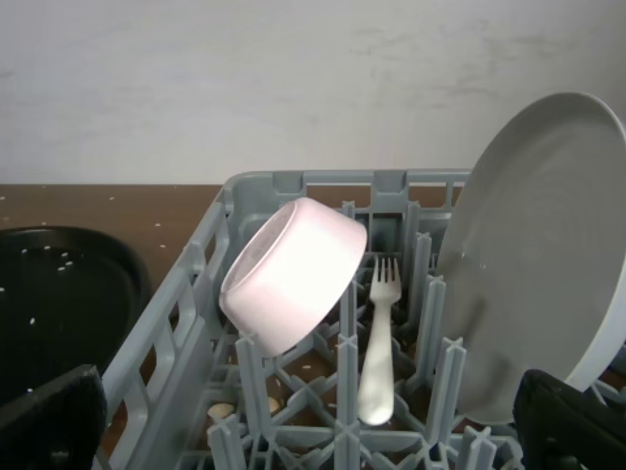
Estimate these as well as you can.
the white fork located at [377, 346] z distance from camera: 30cm
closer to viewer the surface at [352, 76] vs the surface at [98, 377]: the surface at [98, 377]
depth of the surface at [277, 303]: 25cm
